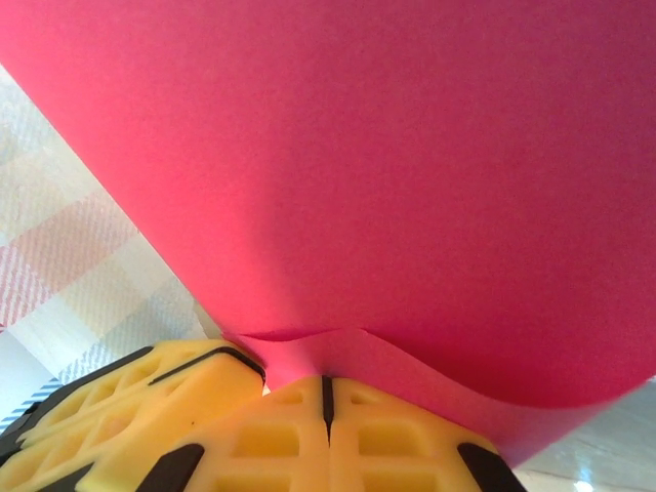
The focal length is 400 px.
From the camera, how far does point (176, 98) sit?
0.059 metres

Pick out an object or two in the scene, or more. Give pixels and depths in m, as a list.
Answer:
- paper (410, 154): 0.047 m

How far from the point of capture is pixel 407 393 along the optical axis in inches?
2.89

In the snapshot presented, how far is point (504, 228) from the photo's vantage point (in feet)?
0.151

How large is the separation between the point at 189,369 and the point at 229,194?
0.053 metres

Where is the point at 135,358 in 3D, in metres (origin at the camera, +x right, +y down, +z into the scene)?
(-0.057, 0.034, 0.122)

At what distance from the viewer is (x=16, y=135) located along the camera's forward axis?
10.9 cm

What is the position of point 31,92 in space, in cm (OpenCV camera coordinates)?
(-5.7, -3.0, 7.8)

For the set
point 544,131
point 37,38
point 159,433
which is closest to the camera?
point 544,131

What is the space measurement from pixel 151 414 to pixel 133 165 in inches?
2.13

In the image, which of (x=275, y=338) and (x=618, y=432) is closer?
(x=618, y=432)

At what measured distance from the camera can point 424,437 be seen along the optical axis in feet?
0.213

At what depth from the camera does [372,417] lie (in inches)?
2.79

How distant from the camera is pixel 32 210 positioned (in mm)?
143

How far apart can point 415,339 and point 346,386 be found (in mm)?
25

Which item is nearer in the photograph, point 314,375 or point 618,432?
point 618,432

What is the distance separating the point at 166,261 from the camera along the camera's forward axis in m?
0.099

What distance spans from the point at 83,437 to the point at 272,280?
65 mm
